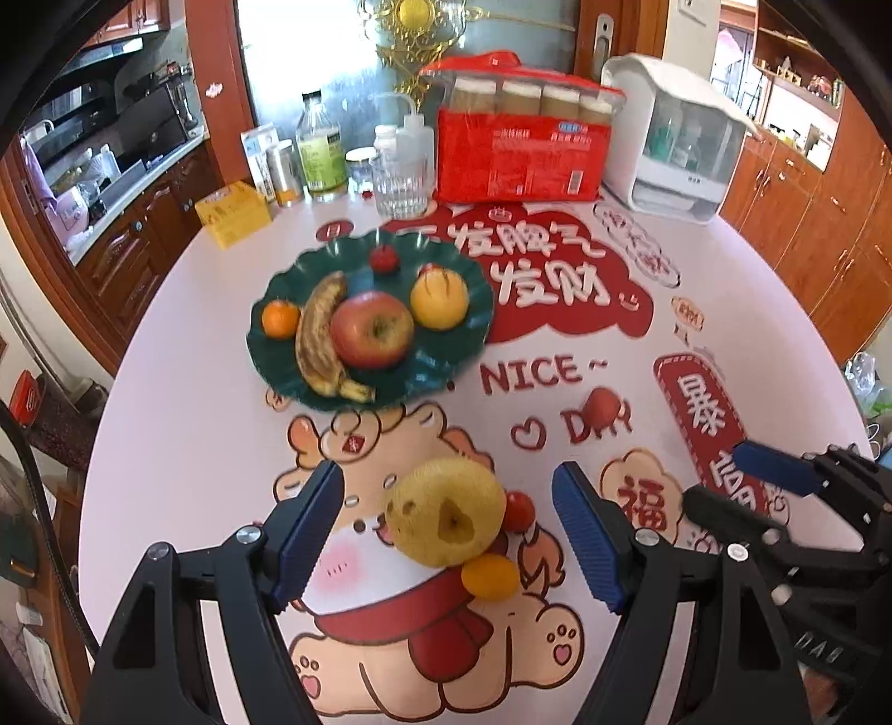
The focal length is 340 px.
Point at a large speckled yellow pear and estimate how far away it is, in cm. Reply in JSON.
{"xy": [444, 512], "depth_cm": 18.2}
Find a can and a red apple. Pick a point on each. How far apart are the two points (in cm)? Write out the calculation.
Can: at (280, 157), depth ≈ 42.8 cm
Red apple: at (373, 328), depth ≈ 25.4 cm
Offset across the image ≈ 38.8 cm
Depth offset = 42.8 - 25.4 = 17.4 cm
Total distance = sqrt(offset across the image^2 + depth offset^2) = sqrt(38.8^2 + 17.4^2) = 42.5 cm
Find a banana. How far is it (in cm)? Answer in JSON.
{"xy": [323, 371], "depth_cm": 25.6}
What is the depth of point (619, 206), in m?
0.508
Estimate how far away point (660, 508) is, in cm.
22.3
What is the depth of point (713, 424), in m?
0.265
